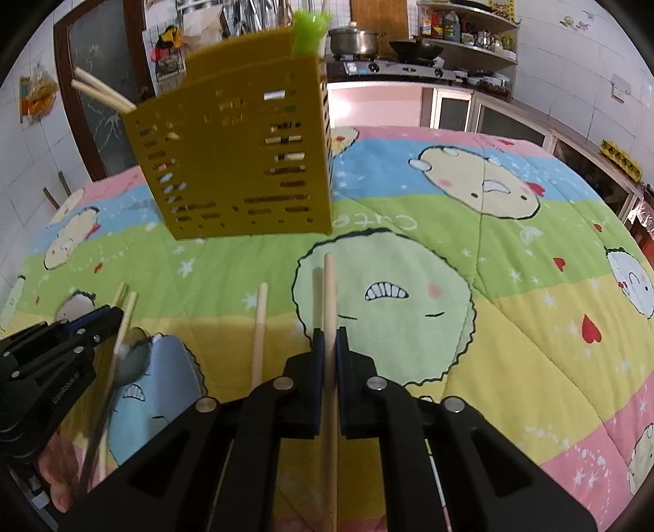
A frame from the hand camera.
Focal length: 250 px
Question: Depth to the spot at pixel [257, 332], please. Use inches.
Answer: Seen from the camera, the spot at pixel [257, 332] lies at a depth of 5.4 inches.

Question: I'd like the distance from the camera to the spot at pixel [189, 174]. Use inches.
Answer: The spot at pixel [189, 174] is at a depth of 6.3 inches.

Question: Identify the one closer to the camera: the spot at pixel [316, 84] or the spot at pixel [390, 261].
Answer: Of the spot at pixel [316, 84] and the spot at pixel [390, 261], the one in front from the camera's view is the spot at pixel [316, 84].

Question: Let me know how far beyond the spot at pixel [292, 181] the spot at pixel [401, 123] sits along the viewing direction. Use inches.
Answer: Subtracting the depth of the spot at pixel [292, 181] from that of the spot at pixel [401, 123] gives 37.9 inches.

